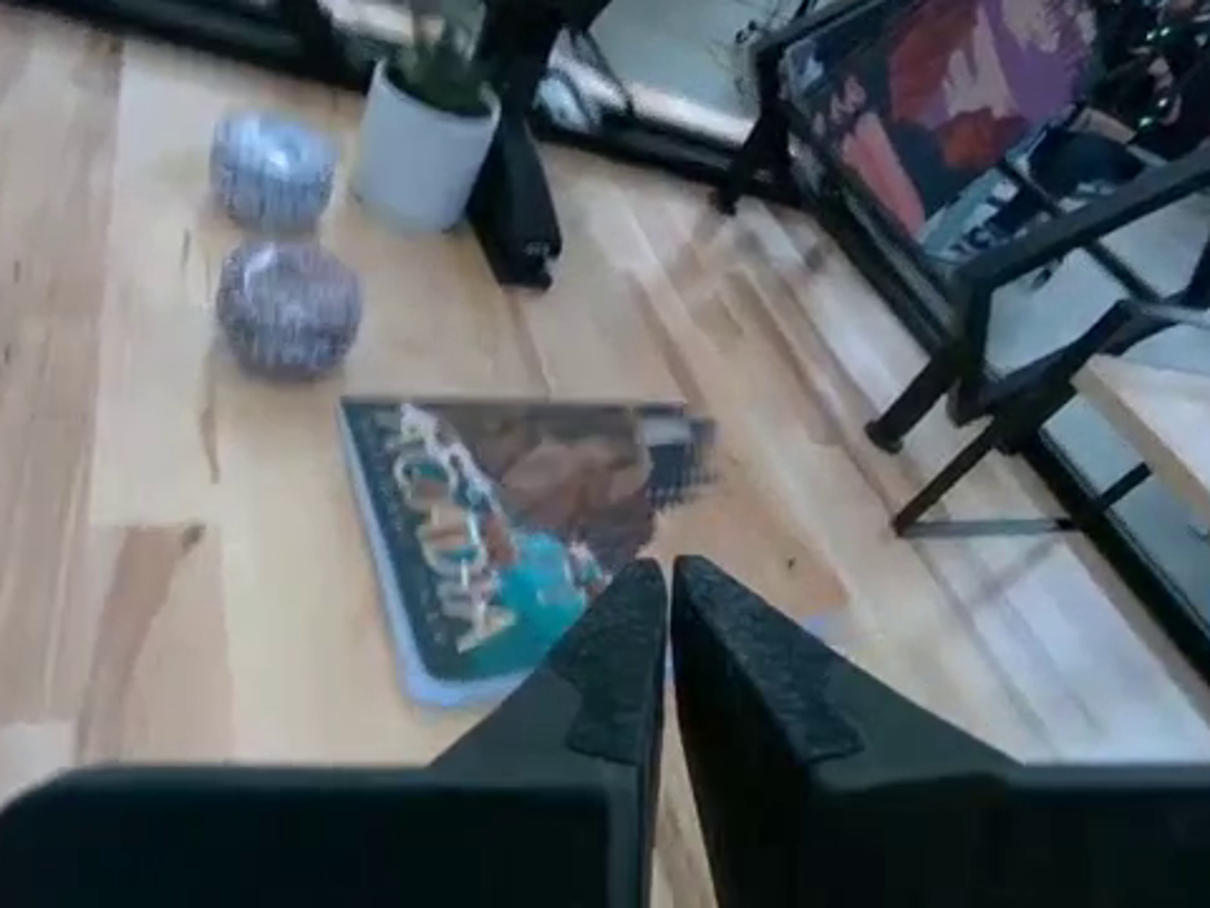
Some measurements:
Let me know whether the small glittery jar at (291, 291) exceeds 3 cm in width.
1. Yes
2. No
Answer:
1. Yes
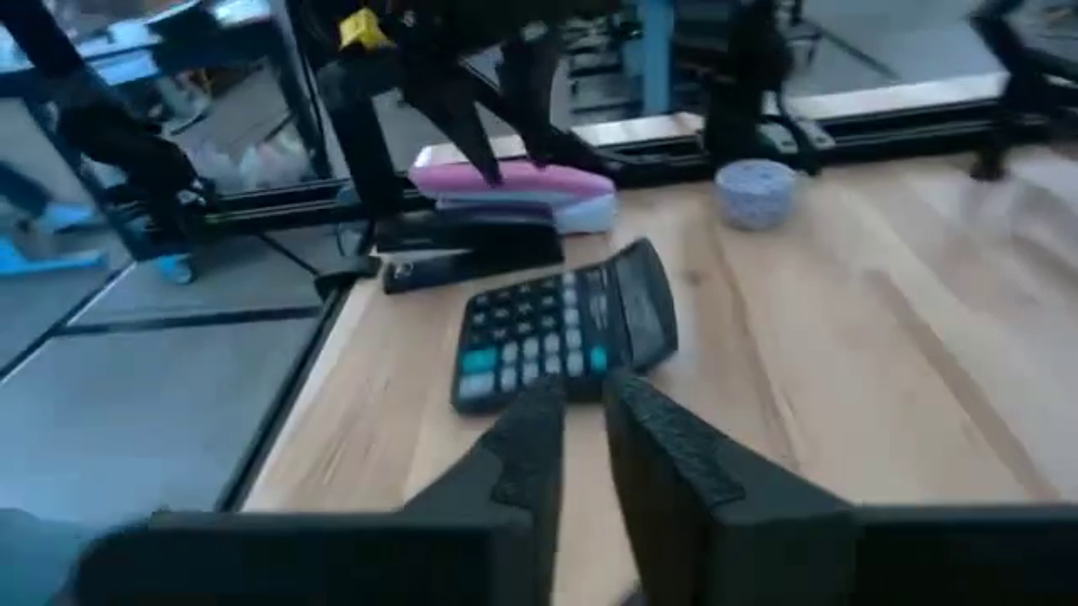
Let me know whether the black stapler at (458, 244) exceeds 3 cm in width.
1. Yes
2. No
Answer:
1. Yes
